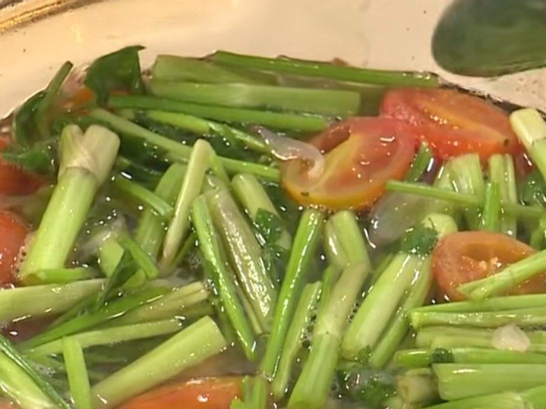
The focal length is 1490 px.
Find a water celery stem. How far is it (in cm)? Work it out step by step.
Location: (325, 69)
Edges: (211, 58), (437, 83)
Span in the image = √((437 - 211)² + (83 - 58)²) = 227 px
True span ≈ 7.2 cm
Distance = focal length · true span / span in the image = 1490 · 7.2 / 227 = 47.3 cm
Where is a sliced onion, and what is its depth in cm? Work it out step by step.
Location: (293, 150)
Edges: (255, 130), (323, 167)
Span in the image = √((323 - 255)² + (167 - 130)²) = 77 px
True span ≈ 2.3 cm
Distance = focal length · true span / span in the image = 1490 · 2.3 / 77 = 44.5 cm
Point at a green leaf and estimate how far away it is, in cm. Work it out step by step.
Location: (115, 73)
Edges: (89, 88), (143, 47)
Span in the image = √((143 - 89)² + (88 - 47)²) = 68 px
True span ≈ 2.1 cm
Distance = focal length · true span / span in the image = 1490 · 2.1 / 68 = 46.0 cm
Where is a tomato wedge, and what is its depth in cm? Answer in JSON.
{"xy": [172, 404], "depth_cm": 38.1}
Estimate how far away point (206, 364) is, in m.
0.394
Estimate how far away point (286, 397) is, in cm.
38.4
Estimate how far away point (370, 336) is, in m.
0.394
